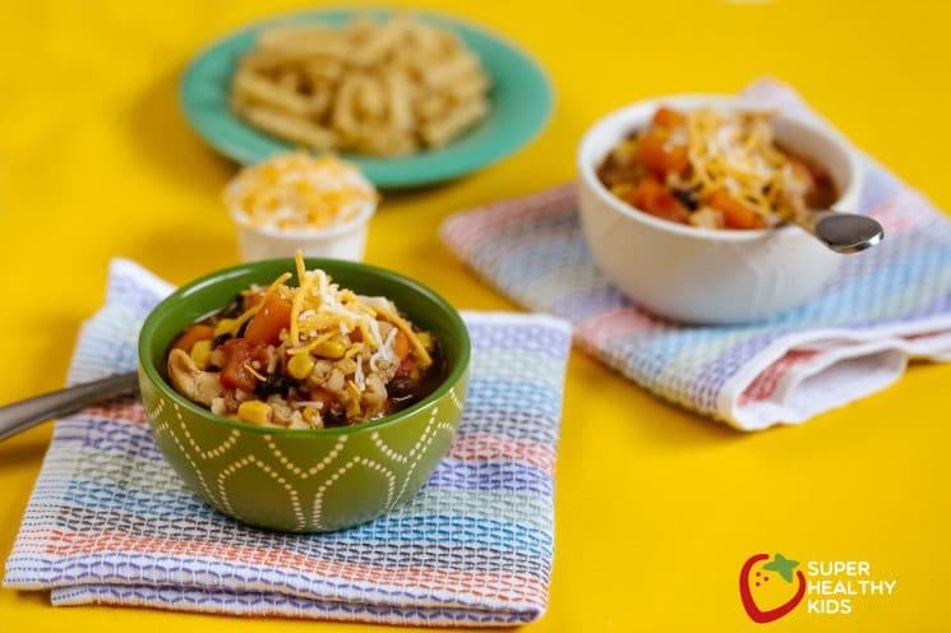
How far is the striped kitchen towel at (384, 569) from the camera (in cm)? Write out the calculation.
Endpoints: (53, 431), (556, 470)
True size ~ 20.3 cm
Size in the image = sqrt((556 - 53)**2 + (470 - 431)**2) = 505 px
Focal length ~ 2360 px
Distance from the camera = focal length * true size / size in the image = 2360 * 20.3 / 505 = 94.9 cm
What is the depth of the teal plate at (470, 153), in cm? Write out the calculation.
Endpoints: (179, 80), (553, 111)
True size ~ 20.2 cm
Size in the image = sqrt((553 - 179)**2 + (111 - 80)**2) = 375 px
Distance from the camera = focal length * true size / size in the image = 2360 * 20.2 / 375 = 127.1 cm
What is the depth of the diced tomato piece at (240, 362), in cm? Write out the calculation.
Endpoints: (243, 339), (243, 391)
True size ~ 2.1 cm
Size in the image = 391 - 339 = 52 px
Distance from the camera = focal length * true size / size in the image = 2360 * 2.1 / 52 = 95.3 cm
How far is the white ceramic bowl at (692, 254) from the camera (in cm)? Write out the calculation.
Endpoints: (577, 203), (859, 203)
True size ~ 13.0 cm
Size in the image = 859 - 577 = 282 px
Distance from the camera = focal length * true size / size in the image = 2360 * 13.0 / 282 = 108.8 cm
